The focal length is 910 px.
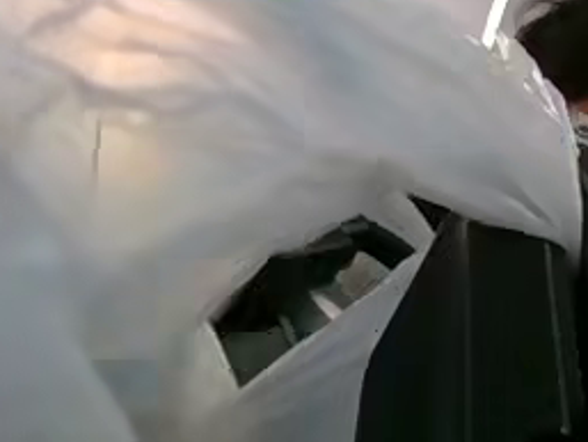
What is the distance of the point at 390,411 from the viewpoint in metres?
0.07

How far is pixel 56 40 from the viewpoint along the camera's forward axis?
0.11 metres

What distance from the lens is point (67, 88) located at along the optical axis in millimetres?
112

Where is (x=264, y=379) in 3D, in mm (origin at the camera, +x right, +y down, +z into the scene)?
(-3, 19, 116)

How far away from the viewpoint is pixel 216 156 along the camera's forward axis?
10.2 centimetres

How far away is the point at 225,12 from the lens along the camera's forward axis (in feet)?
0.32

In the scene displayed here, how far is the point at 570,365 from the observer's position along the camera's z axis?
6.6cm

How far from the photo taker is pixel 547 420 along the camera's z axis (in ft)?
0.20

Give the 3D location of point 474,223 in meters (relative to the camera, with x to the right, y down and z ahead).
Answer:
(0.016, 0.000, 0.079)

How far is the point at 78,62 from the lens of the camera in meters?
0.11

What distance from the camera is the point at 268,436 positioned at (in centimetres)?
11.0

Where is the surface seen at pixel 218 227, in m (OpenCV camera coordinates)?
(-0.008, 0.001, 0.106)
